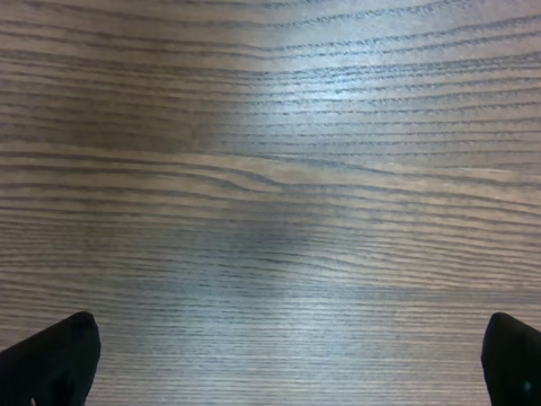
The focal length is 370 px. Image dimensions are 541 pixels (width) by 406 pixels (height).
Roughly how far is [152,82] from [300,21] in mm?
75

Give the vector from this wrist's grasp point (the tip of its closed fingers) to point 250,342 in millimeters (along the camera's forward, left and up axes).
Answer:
(125, 15, -50)

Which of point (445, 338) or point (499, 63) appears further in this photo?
point (445, 338)

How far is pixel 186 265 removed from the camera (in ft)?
0.666

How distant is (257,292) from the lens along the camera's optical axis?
21.1 centimetres

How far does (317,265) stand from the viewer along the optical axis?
0.208m

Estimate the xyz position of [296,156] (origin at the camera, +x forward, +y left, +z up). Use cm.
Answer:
(18.8, -1.4, 2.4)

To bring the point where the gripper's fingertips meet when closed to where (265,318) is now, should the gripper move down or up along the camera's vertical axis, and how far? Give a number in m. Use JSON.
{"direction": "down", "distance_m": 0.034}

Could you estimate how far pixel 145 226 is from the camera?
19.5 cm

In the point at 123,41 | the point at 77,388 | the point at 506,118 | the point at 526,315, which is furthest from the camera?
the point at 526,315

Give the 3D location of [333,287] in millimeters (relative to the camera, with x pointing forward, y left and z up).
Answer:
(213, -37, -49)

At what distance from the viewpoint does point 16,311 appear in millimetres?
206

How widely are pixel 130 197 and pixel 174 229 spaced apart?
2.7 cm

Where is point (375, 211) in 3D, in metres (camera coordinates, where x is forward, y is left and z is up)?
(0.200, -0.058, -0.005)

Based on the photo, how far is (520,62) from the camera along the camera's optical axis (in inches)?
7.10

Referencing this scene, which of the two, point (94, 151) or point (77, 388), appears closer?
point (77, 388)

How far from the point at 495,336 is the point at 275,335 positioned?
0.154 m

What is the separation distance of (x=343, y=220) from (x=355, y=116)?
56 millimetres

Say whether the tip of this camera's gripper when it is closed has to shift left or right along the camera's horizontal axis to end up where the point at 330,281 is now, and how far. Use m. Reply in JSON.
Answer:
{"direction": "right", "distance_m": 0.032}

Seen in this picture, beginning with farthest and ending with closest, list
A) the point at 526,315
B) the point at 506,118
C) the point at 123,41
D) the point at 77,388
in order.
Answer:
the point at 526,315, the point at 506,118, the point at 123,41, the point at 77,388

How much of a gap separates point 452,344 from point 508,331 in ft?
0.582

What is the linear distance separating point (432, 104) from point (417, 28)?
0.122 feet

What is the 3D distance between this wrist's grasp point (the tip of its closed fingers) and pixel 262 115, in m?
0.116

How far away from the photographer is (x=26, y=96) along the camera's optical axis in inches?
6.80

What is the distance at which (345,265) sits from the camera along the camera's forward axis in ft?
0.686

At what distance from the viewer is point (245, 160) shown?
0.615 feet

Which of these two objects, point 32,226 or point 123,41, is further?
point 32,226
